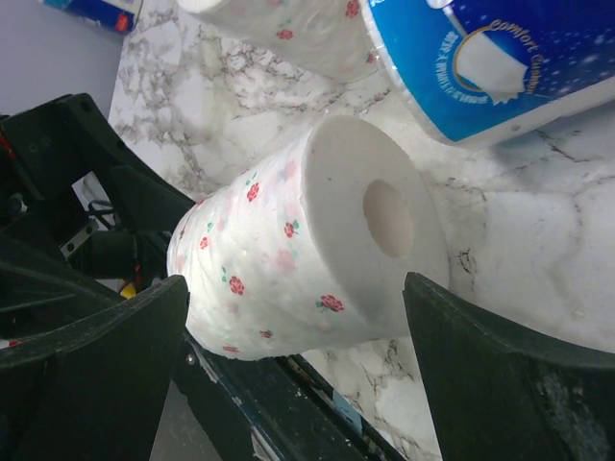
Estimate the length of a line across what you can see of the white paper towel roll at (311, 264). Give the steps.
True span ≈ 8.8 cm
Edge pixels: (249, 170), (363, 341)
Apparent span = √((363 - 249)² + (341 - 170)²) = 206 px
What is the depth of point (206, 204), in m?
0.198
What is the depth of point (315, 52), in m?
0.221
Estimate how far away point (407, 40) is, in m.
0.122
